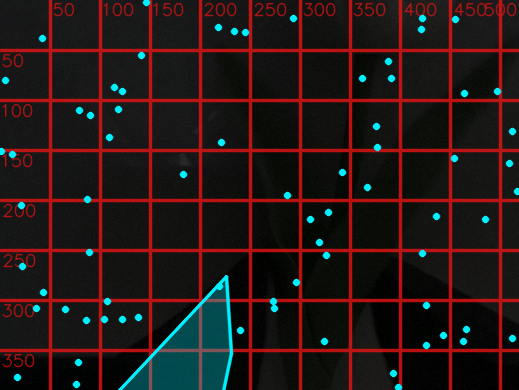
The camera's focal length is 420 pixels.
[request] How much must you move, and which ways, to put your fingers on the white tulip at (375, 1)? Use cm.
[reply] right 0.7 cm, up 6.4 cm, back 0.0 cm
